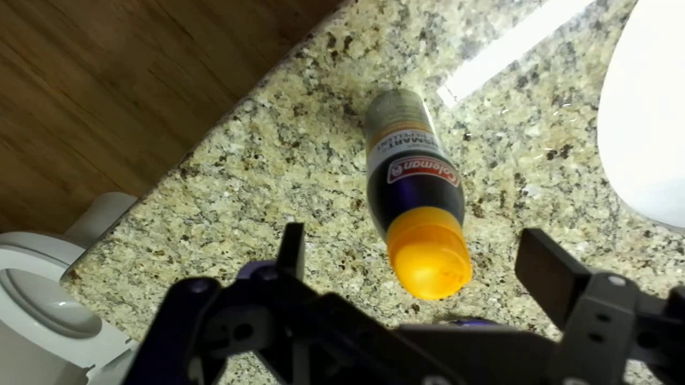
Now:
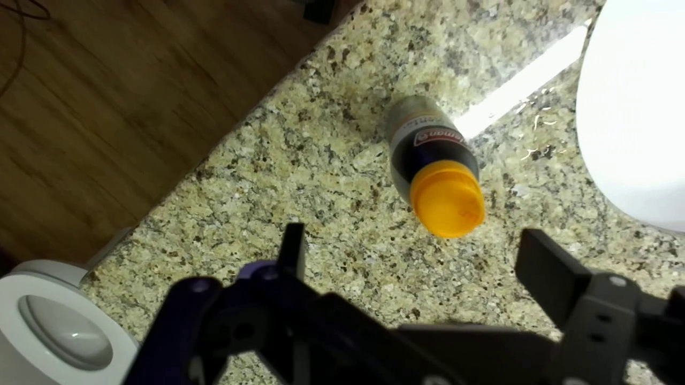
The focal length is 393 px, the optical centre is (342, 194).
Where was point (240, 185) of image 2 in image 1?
[230, 183]
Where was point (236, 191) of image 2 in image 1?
[225, 189]
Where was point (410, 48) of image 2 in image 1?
[421, 37]
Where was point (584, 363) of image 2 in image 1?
on the gripper
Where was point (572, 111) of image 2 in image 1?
[595, 109]
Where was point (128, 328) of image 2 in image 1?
[115, 323]
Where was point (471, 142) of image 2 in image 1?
[483, 141]
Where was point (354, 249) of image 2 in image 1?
[353, 248]
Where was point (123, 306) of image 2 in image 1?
[109, 303]
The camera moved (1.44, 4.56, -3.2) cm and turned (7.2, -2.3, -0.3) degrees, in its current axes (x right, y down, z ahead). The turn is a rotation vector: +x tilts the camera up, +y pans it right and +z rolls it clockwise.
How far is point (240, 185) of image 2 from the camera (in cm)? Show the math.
Same point in image 1: (230, 183)
Lens distortion: small
Corrected for the turn = (230, 183) rotated by (-7.2, 2.3, 0.3) degrees = (246, 232)
Shift in y = 232 − 185 = 47 px
Pixels from centre = 232 − 194 = 38 px
Depth = (focal length × move down − pixels from centre × move ahead) / shift = (393 × 4.56 − 38 × (-3.2)) / 47 = (1792.08 − (-121.6)) / 47 = 1913.68 / 47 = 40.7 cm
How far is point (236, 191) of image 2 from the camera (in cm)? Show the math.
Same point in image 1: (225, 189)
Lens distortion: small
Corrected for the turn = (225, 189) rotated by (-7.2, 2.3, 0.3) degrees = (241, 238)
Shift in y = 238 − 191 = 47 px
Pixels from centre = 238 − 194 = 44 px
Depth = (focal length × move down − pixels from centre × move ahead) / shift = (393 × 4.56 − 44 × (-3.2)) / 47 = (1792.08 − (-140.8)) / 47 = 1932.88 / 47 = 41.1 cm
